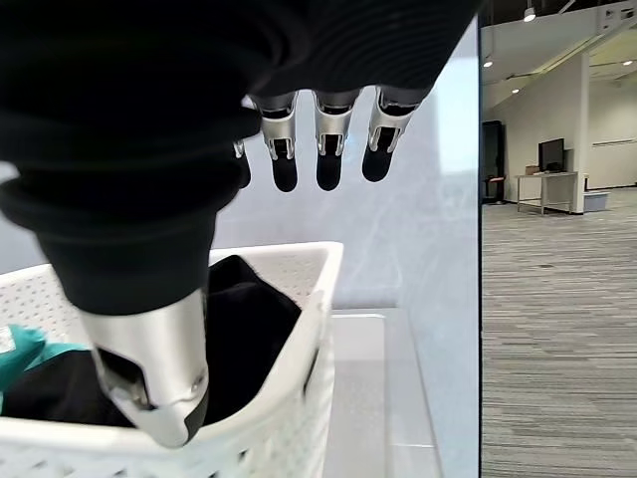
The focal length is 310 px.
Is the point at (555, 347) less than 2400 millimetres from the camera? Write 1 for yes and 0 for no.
1
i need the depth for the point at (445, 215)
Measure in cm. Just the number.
46.8
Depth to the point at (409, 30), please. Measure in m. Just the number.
0.062
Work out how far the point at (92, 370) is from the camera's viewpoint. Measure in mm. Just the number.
148
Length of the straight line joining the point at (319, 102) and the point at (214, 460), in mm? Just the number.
143
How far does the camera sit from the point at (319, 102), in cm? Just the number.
14.4
